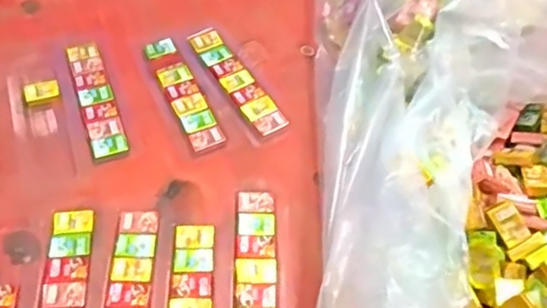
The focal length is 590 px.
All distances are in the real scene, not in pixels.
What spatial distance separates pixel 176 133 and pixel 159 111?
2.9 centimetres

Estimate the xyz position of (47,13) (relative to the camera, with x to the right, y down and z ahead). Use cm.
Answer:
(-21.3, -13.2, 54.7)

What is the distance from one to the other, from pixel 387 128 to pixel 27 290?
251 mm

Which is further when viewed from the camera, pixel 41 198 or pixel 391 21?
pixel 391 21

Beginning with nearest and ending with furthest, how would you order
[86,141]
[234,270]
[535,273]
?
[535,273], [234,270], [86,141]

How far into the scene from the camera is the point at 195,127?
0.449 metres

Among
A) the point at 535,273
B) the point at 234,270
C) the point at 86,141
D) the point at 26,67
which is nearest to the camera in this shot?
the point at 535,273

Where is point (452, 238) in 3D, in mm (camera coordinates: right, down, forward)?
(96, 45, 315)

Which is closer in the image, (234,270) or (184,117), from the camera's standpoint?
(234,270)

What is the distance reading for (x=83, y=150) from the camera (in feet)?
1.416

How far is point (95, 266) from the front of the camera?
37.8 cm

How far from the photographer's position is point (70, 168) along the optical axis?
1.390ft

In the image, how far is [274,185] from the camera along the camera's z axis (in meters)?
0.427

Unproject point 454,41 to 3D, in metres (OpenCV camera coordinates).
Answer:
(0.121, -0.075, 0.392)

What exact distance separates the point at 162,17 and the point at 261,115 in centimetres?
16.3

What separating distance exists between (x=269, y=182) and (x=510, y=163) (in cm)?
16.7

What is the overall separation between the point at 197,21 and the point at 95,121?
15.1 centimetres

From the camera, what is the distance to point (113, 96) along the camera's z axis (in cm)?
46.3

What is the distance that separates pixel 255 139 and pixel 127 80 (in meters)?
0.131

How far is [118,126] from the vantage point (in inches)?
17.56

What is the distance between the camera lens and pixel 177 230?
0.397m

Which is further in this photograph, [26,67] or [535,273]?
[26,67]

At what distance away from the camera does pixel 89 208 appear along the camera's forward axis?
403 millimetres
